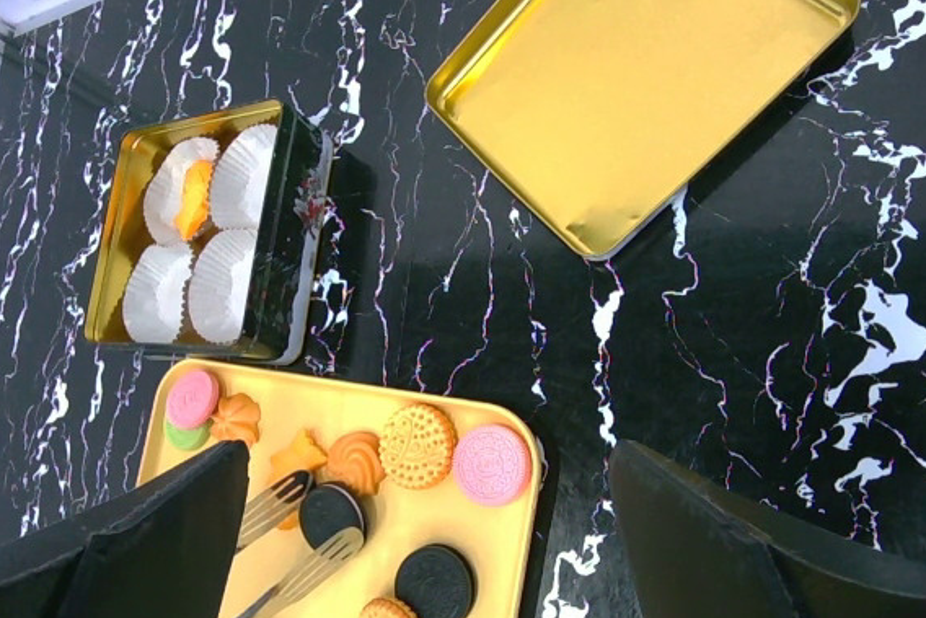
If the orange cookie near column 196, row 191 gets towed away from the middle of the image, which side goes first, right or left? Left.
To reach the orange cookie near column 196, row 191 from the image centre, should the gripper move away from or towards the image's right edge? Away from.
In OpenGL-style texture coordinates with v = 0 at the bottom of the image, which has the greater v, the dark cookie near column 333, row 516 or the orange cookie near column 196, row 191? The orange cookie.
